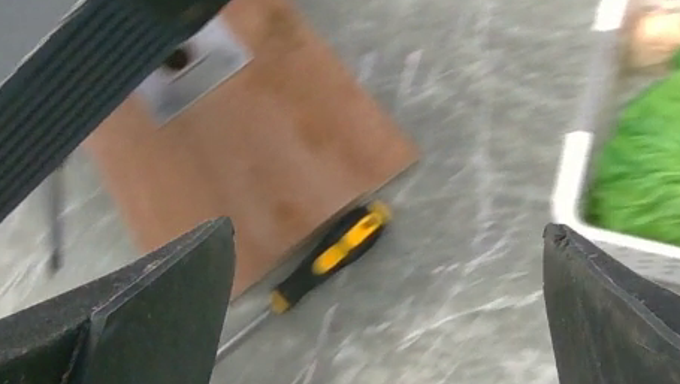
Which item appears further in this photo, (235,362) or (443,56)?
(443,56)

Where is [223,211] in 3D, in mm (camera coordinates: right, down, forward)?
(-91, 15, 528)

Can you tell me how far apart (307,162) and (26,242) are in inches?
10.23

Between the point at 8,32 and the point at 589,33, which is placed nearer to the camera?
the point at 8,32

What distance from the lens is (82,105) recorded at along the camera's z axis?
24.4 cm

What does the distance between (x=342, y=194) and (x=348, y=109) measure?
7.5 centimetres

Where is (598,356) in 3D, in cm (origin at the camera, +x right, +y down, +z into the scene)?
(4.2, 2.6, 10.2)

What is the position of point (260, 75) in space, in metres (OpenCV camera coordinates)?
(-0.068, -0.102, 0.572)

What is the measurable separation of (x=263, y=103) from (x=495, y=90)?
0.641 ft

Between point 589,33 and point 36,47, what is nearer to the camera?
point 36,47

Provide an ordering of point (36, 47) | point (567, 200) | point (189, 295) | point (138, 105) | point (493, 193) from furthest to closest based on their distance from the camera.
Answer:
point (138, 105)
point (493, 193)
point (567, 200)
point (36, 47)
point (189, 295)

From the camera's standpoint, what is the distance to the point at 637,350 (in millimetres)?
84

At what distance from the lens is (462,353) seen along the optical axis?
0.441 m

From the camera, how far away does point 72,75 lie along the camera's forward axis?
0.755ft

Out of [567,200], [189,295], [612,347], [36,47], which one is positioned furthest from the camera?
[567,200]

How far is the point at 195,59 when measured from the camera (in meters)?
0.593

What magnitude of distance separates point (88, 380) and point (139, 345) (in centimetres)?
1.5

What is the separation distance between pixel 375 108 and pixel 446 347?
0.197m

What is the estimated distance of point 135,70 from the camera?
0.245 m

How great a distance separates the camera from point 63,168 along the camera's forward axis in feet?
2.000

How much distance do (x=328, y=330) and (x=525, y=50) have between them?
27.3 cm

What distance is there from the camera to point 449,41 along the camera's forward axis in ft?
1.784

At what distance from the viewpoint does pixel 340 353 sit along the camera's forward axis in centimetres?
46.7
